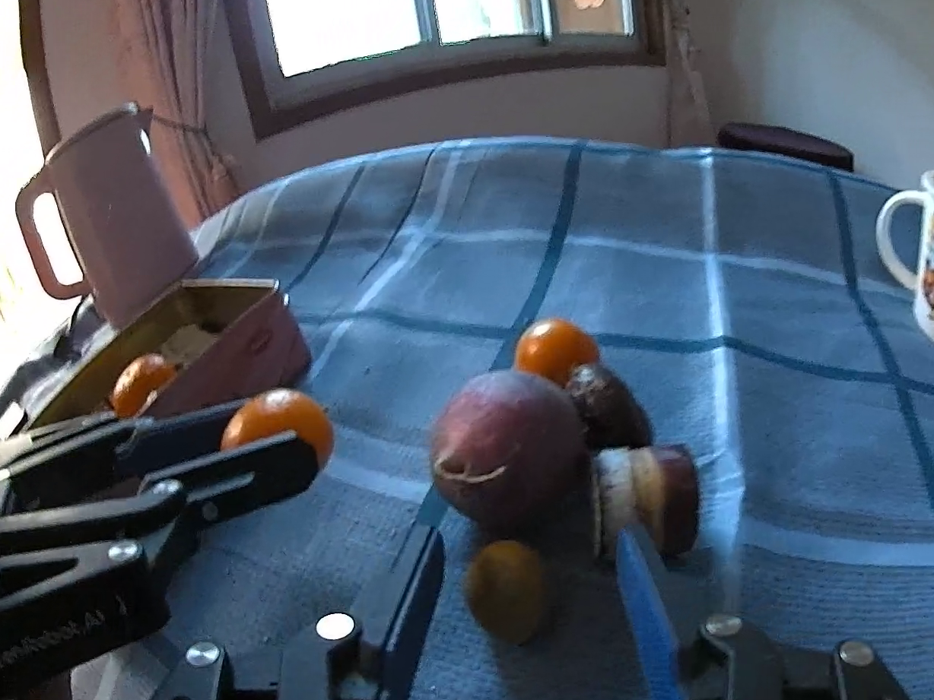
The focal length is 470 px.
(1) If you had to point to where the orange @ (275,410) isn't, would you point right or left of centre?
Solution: Right
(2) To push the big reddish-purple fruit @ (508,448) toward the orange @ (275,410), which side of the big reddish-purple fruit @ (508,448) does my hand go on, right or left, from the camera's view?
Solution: Right
